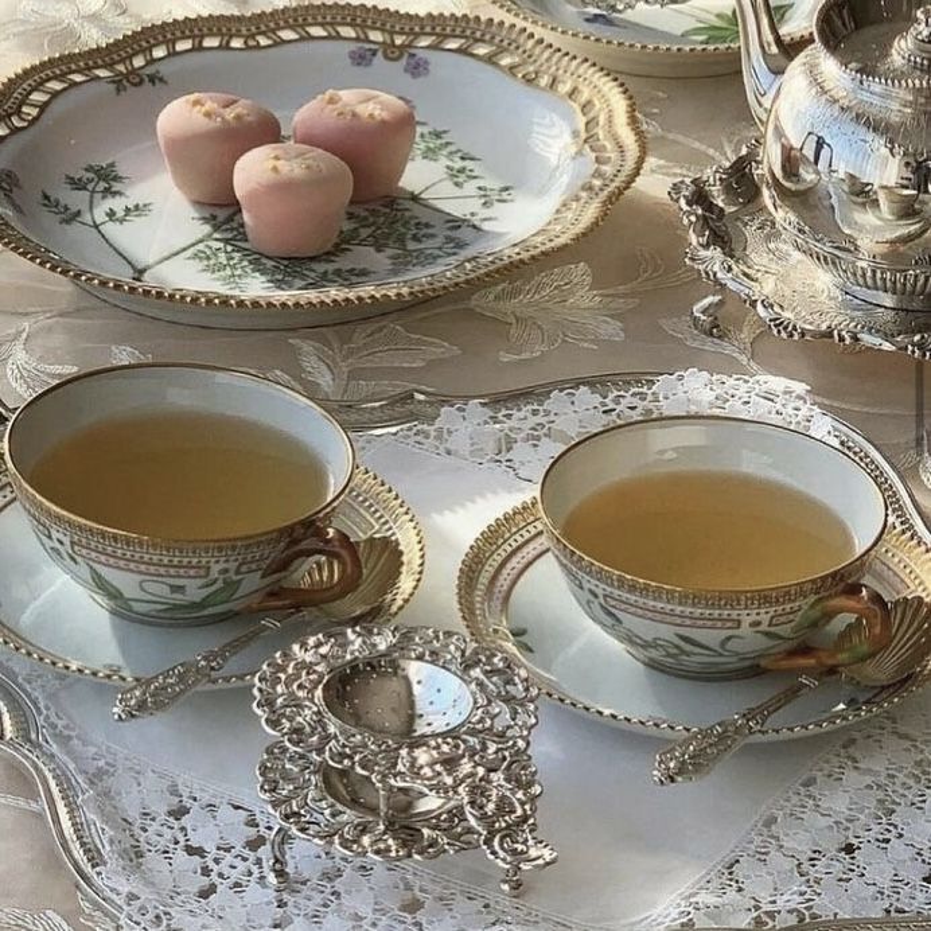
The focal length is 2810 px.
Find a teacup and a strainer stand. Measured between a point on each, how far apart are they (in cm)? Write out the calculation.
Teacup: at (720, 611), depth ~ 73.7 cm
Strainer stand: at (401, 750), depth ~ 70.1 cm
Gap in the image plane ~ 8.9 cm
Depth gap = 73.7 - 70.1 = 3.6 cm
Distance = sqrt(gap in the image plane**2 + depth gap**2) = sqrt(8.9**2 + 3.6**2) = 9.6 cm
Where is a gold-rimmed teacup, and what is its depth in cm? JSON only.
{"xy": [184, 563], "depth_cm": 74.8}
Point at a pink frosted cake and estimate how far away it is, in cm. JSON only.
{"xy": [361, 136], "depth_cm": 103.1}
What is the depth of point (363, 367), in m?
0.955
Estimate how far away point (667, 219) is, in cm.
106.2
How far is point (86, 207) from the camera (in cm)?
104.2
